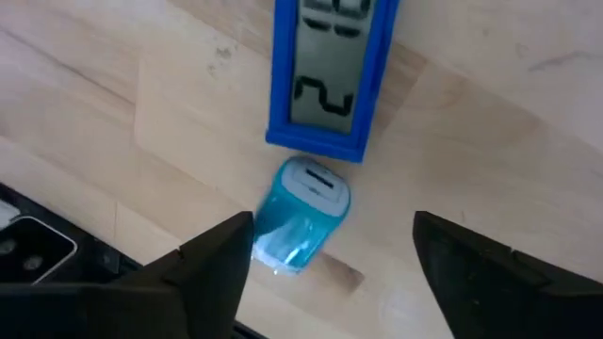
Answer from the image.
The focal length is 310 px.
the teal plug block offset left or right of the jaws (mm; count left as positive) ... 11
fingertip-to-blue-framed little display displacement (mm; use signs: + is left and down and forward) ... [2, -52, 4]
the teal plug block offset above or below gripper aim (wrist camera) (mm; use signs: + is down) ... -4
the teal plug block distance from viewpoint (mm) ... 105
